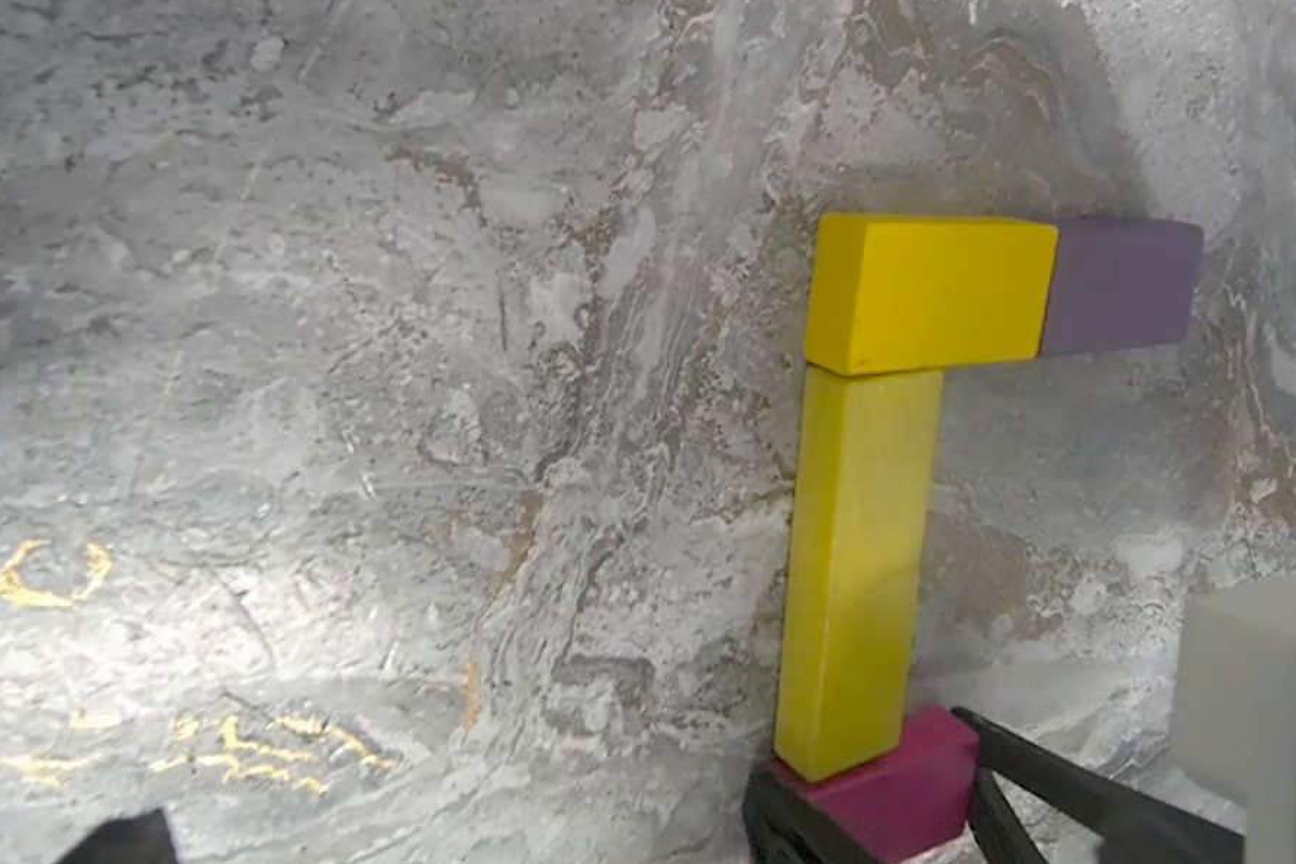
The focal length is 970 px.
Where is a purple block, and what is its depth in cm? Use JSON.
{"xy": [1124, 268], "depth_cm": 23.7}
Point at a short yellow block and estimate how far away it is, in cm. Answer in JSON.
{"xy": [931, 292], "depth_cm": 20.4}
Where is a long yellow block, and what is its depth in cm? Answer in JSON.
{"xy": [863, 419], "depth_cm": 20.3}
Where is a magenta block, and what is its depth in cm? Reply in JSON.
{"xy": [902, 799], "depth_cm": 23.5}
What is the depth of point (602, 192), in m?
0.176
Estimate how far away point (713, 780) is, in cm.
22.4
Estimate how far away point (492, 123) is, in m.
0.163
